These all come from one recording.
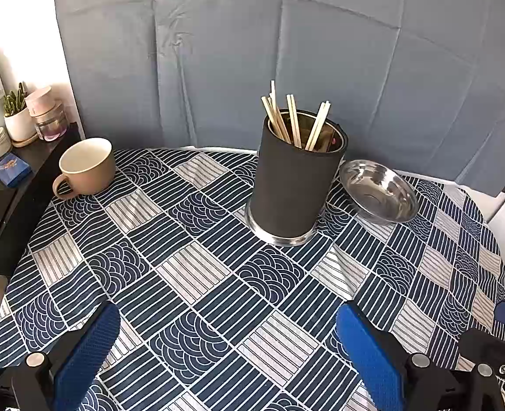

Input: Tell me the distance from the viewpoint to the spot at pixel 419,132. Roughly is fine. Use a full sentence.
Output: Looking through the camera, the spot at pixel 419,132 is about 483 millimeters away.
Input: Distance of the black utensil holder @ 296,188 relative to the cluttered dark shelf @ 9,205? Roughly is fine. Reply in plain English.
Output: Straight-line distance, the cluttered dark shelf @ 9,205 to the black utensil holder @ 296,188: 427 millimeters.
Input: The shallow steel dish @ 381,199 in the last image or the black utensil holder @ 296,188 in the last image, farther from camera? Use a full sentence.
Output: Looking at the shallow steel dish @ 381,199 in the last image and the black utensil holder @ 296,188 in the last image, the one further back is the shallow steel dish.
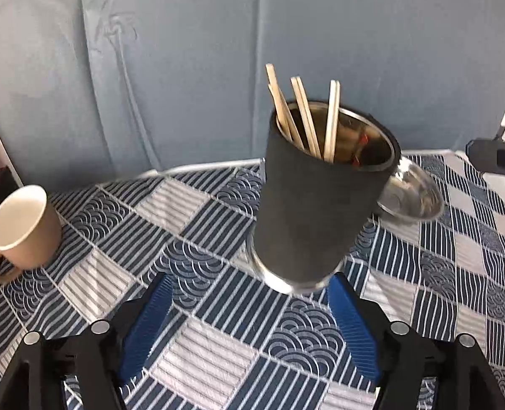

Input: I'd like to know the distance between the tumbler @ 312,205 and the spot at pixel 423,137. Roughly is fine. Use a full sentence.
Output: The tumbler @ 312,205 and the spot at pixel 423,137 are 446 millimeters apart.
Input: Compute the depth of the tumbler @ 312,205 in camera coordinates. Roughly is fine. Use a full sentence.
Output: From the lens, the tumbler @ 312,205 is about 180 millimeters away.
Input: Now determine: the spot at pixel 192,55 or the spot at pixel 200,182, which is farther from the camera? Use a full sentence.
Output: Of the spot at pixel 192,55 and the spot at pixel 200,182, the one sitting further away is the spot at pixel 200,182.
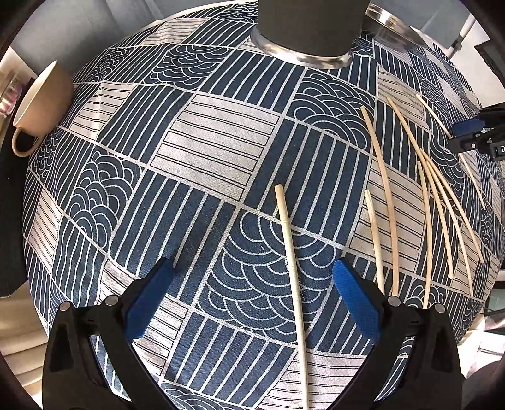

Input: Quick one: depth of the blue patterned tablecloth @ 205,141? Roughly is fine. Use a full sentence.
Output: The blue patterned tablecloth @ 205,141 is at a depth of 126 millimeters.
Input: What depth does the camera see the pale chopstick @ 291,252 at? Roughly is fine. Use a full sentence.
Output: The pale chopstick @ 291,252 lies at roughly 110 millimeters from the camera.
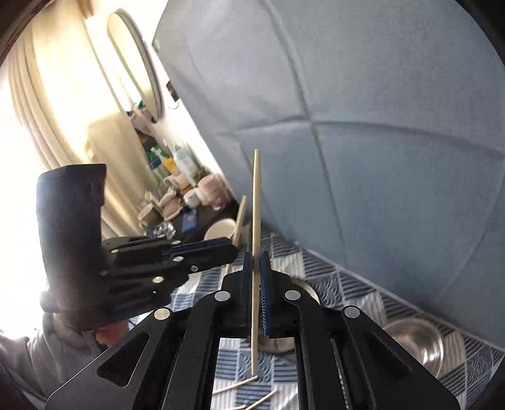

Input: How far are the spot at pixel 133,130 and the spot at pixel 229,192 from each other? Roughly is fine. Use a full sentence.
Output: In the real scene, the spot at pixel 133,130 and the spot at pixel 229,192 are separated by 770 millimeters, point to point.
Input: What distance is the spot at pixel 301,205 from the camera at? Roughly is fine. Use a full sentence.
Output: The spot at pixel 301,205 lies at roughly 330 millimeters from the camera.
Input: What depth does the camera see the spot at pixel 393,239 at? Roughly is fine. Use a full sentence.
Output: From the lens, the spot at pixel 393,239 is about 197 millimeters away.
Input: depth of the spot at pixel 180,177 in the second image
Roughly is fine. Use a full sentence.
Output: The distance between the camera and the spot at pixel 180,177 in the second image comes out to 362 millimeters.
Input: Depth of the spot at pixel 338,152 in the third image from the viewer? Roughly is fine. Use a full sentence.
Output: The spot at pixel 338,152 in the third image lies at roughly 125 millimeters from the camera.
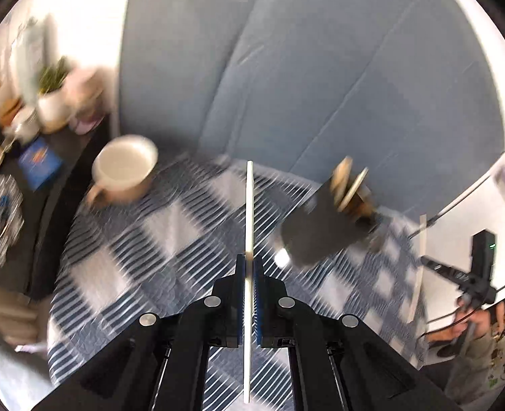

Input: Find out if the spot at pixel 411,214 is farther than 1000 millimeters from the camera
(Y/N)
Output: N.
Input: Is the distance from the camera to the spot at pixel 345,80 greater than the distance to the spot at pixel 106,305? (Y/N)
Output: Y.
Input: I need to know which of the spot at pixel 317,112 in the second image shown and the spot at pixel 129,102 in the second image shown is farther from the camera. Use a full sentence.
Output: Ranking the spot at pixel 317,112 in the second image shown and the spot at pixel 129,102 in the second image shown by depth, the farther comes out as the spot at pixel 129,102 in the second image shown.
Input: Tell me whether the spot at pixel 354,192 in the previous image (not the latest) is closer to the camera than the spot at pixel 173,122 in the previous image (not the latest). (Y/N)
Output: Y.
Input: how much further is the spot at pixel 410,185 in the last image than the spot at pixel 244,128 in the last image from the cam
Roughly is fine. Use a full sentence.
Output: Measured from the camera, the spot at pixel 410,185 in the last image sits behind the spot at pixel 244,128 in the last image by 135 millimeters.
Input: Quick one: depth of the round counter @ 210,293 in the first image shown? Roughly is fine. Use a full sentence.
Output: In camera coordinates, the round counter @ 210,293 in the first image shown has a depth of 325 millimeters.
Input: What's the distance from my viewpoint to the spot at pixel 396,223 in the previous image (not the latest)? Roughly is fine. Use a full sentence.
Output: The depth of the spot at pixel 396,223 in the previous image (not the latest) is 178 millimeters.
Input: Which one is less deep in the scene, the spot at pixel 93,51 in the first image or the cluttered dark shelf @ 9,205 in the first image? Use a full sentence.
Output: Between the spot at pixel 93,51 in the first image and the cluttered dark shelf @ 9,205 in the first image, the one that comes first in depth is the cluttered dark shelf @ 9,205 in the first image.
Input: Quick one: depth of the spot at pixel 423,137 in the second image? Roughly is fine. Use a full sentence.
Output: The z-distance from the camera to the spot at pixel 423,137 in the second image is 452 millimeters.
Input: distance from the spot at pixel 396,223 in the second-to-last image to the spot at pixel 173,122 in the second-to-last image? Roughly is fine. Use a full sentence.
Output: The spot at pixel 173,122 in the second-to-last image lies at a distance from the spot at pixel 396,223 in the second-to-last image of about 683 millimeters.
